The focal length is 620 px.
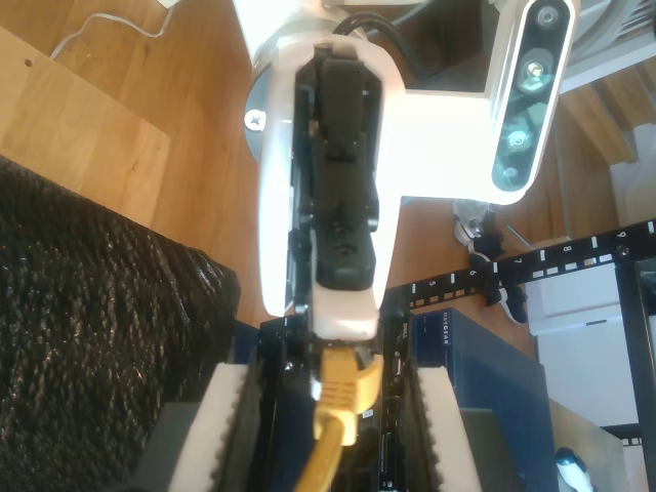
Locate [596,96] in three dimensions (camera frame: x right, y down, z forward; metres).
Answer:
(1.460, -0.823, 3.531)

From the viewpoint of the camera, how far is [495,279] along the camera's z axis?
0.579 meters

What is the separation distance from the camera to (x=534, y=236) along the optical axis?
2885 mm

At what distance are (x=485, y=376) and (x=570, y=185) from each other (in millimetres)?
3109

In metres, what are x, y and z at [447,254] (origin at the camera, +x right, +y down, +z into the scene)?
(0.532, 0.054, 2.975)

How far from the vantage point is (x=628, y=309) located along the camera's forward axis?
1.637 ft

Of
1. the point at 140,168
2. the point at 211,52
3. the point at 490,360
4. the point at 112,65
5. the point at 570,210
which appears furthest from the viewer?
the point at 570,210

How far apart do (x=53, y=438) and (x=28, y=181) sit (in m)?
0.203

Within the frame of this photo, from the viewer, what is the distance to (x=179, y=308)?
1.951 ft

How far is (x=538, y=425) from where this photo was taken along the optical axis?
2.174ft

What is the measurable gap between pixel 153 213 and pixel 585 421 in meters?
0.630

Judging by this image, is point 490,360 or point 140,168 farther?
point 140,168

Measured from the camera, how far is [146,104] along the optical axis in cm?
176.3

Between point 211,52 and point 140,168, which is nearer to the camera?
point 140,168

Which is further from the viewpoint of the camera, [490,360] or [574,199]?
[574,199]

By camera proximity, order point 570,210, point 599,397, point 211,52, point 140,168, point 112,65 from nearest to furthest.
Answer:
point 140,168 < point 112,65 < point 211,52 < point 599,397 < point 570,210

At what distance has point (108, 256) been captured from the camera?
54.8cm

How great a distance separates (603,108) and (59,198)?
3.602 m

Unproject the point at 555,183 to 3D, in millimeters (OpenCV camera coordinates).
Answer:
(1137, -308, 3255)

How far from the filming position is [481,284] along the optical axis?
0.587 metres

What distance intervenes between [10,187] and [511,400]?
0.493 m

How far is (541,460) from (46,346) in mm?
487

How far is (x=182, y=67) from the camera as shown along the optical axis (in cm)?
191.4
